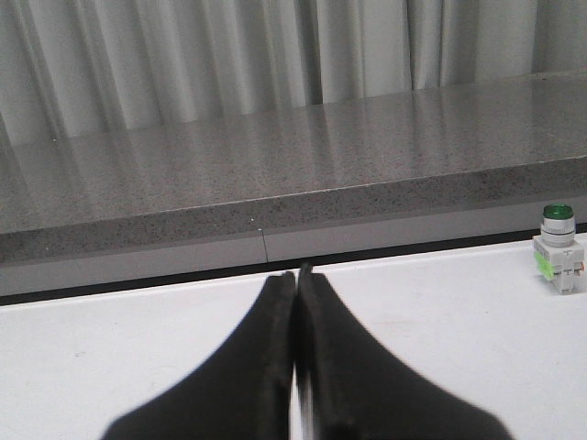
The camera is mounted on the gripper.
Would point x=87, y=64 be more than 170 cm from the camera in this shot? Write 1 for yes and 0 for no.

0

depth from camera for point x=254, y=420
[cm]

6.0 cm

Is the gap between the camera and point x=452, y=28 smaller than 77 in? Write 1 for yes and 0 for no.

1

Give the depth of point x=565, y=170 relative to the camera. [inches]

19.5 in

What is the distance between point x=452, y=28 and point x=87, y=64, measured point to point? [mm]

866 mm

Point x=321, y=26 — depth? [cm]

103.8 cm

